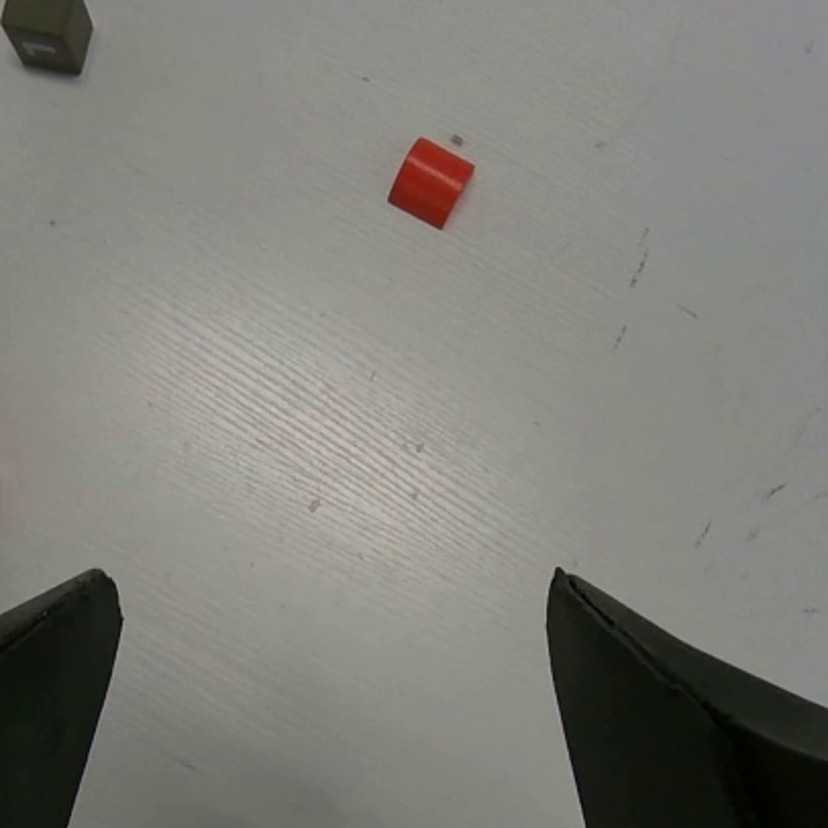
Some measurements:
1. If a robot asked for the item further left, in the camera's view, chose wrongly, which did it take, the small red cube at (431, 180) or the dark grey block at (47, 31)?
the small red cube
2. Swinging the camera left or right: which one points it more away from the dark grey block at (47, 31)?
right
